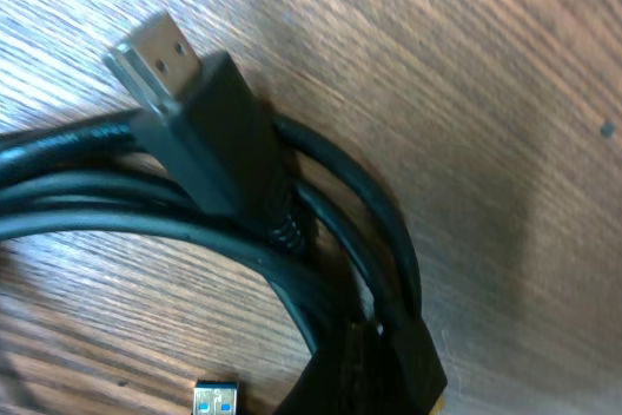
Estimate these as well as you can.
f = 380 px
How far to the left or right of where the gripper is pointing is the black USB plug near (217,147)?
Something like 0.8 inches left.
